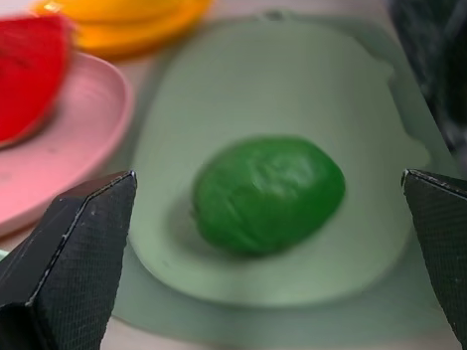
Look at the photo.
| closer to camera (the fruit at (268, 193) vs the banana at (125, 0)) | fruit |
| width across the fruit at (268, 193) (mm) | 67 |
